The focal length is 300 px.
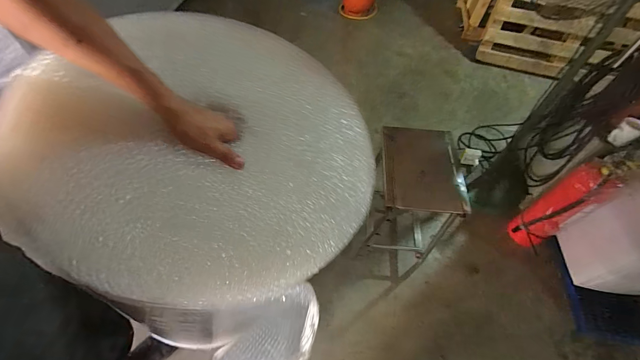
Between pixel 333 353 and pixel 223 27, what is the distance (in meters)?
1.281

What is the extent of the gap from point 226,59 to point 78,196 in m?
0.359

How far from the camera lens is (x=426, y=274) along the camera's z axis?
146.3 cm

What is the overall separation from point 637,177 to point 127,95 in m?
1.546

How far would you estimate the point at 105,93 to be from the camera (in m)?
0.447

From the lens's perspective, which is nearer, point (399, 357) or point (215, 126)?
point (215, 126)

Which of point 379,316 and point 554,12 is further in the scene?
point 554,12

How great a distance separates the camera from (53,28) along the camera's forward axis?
35.7cm

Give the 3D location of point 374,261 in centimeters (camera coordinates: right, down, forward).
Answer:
(27.3, 40.2, 149.0)

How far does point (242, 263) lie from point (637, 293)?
1.788m

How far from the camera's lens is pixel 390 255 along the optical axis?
147.9cm

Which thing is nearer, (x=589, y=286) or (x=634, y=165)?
(x=634, y=165)

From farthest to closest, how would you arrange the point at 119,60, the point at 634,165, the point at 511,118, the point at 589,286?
the point at 511,118, the point at 589,286, the point at 634,165, the point at 119,60

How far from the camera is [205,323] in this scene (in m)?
0.785

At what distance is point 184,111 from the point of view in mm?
439

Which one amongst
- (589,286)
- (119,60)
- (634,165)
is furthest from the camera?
(589,286)

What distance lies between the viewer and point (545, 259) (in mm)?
1452

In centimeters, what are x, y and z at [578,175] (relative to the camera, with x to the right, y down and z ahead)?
(103.3, -1.9, 120.2)

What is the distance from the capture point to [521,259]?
1502 mm

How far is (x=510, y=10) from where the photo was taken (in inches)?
85.10

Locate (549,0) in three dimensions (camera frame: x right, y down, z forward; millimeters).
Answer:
(1555, -1212, 2033)

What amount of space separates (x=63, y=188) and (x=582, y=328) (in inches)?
73.09

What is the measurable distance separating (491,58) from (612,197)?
169.7cm
